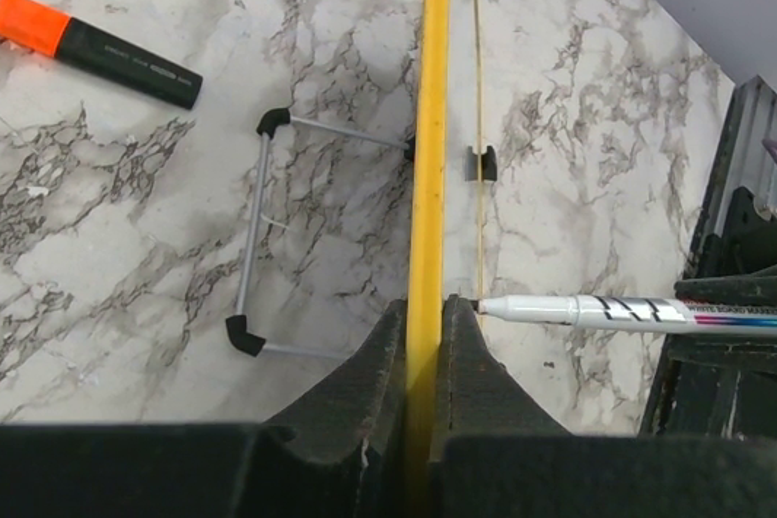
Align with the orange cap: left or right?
Left, judging by the image.

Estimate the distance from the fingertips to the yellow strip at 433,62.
Distance is 5.8 cm.

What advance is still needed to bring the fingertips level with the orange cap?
About 21.4 cm along the axis.

